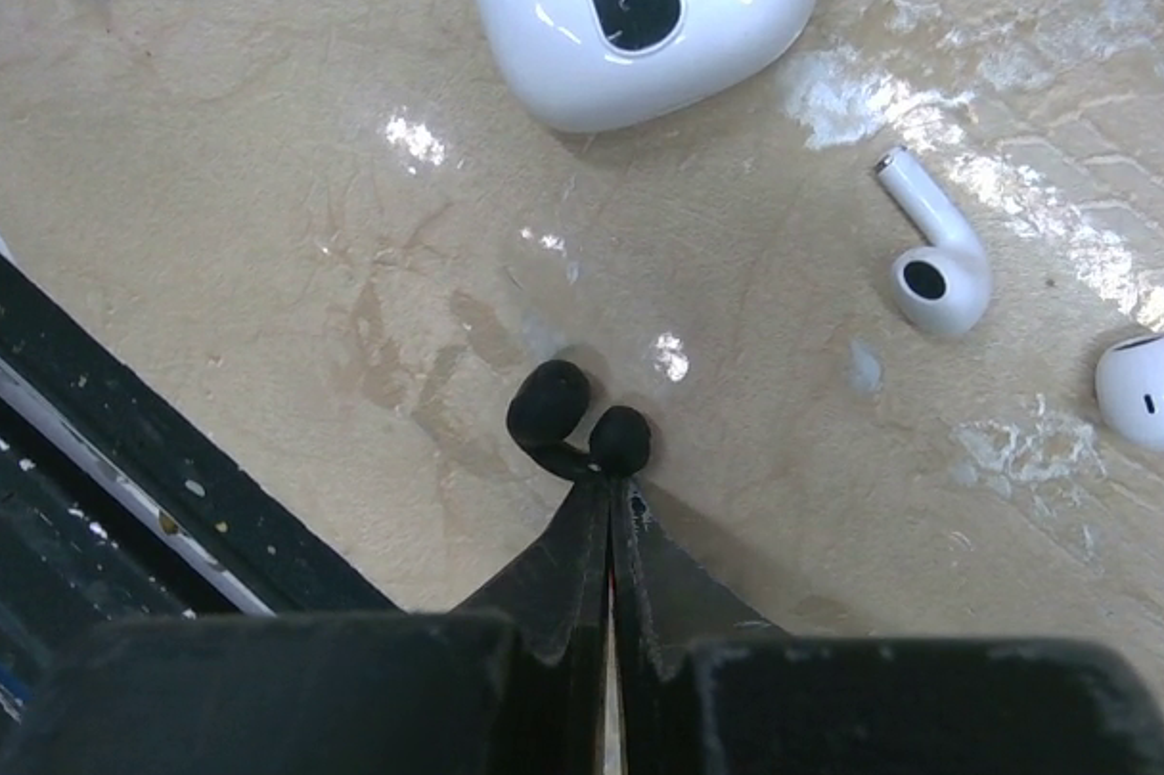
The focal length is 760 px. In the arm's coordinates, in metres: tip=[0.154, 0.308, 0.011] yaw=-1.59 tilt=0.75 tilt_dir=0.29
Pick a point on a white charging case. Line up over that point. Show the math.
White charging case: at (617, 27)
Going straight down, the gripper lands at: (615, 488)
Offset right in the image ≈ 0.007 m
Offset up in the image ≈ 0.079 m
Image right, in the arm's axes = (cos(yaw), sin(yaw)) = (cos(-1.59), sin(-1.59)) = (-0.019, -1.000)
Image up, in the arm's axes = (-sin(yaw), cos(yaw)) = (1.000, -0.019)
Move = offset right × image right + offset up × image up = 0.007 × (-0.019, -1.000) + 0.079 × (1.000, -0.019) = (0.079, -0.009) m
New position = tip + move = (0.154, 0.308) + (0.079, -0.009) = (0.233, 0.299) m
Length of the move = √(0.079² + (-0.009)²) = 0.080 m
Already lined up (within 0.02 m)? 0.080 ≥ 0.02, so no
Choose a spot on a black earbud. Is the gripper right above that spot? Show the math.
Black earbud: at (550, 404)
Going straight down, the gripper lands at: (615, 488)
Offset right in the image ≈ -0.010 m
Offset up in the image ≈ 0.019 m
Image right, in the arm's axes = (cos(yaw), sin(yaw)) = (cos(-1.59), sin(-1.59)) = (-0.019, -1.000)
Image up, in the arm's axes = (-sin(yaw), cos(yaw)) = (1.000, -0.019)
Move = offset right × image right + offset up × image up = -0.010 × (-0.019, -1.000) + 0.019 × (1.000, -0.019) = (0.019, 0.010) m
New position = tip + move = (0.154, 0.308) + (0.019, 0.010) = (0.173, 0.318) m
Length of the move = √(0.019² + 0.010²) = 0.021 m
Lined up (within 0.02 m)? 0.021 ≥ 0.02, so no
